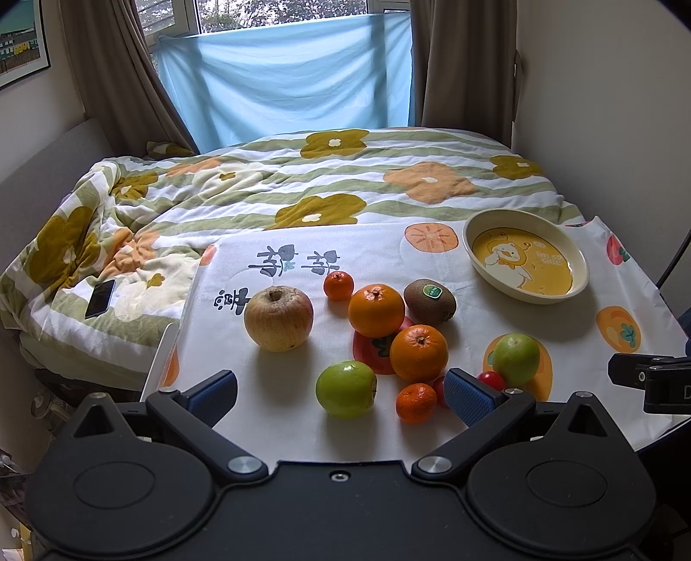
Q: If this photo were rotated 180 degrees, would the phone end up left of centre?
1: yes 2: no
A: 2
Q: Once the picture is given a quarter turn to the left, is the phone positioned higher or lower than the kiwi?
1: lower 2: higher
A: 1
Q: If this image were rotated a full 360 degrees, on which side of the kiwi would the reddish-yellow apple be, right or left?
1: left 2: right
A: 1
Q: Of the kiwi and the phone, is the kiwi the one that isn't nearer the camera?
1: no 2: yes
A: 1
